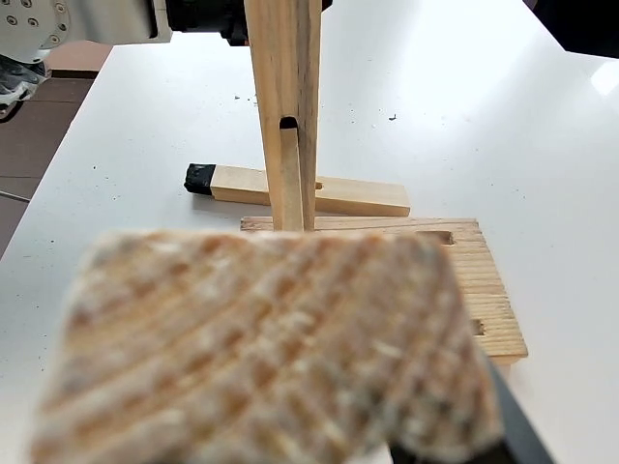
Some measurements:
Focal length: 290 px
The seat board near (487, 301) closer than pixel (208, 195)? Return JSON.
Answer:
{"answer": true}
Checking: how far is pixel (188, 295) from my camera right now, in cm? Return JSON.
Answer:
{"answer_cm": 6.8}
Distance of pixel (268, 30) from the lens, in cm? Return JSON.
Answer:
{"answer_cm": 12.1}
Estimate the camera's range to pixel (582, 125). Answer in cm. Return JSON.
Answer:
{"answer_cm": 42.5}
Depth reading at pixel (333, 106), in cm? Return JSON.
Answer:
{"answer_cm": 41.5}
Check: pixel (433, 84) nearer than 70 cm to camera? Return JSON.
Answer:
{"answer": true}
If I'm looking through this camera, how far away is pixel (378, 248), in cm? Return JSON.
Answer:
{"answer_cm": 7.5}
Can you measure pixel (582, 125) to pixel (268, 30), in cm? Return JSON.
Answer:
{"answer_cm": 53.0}
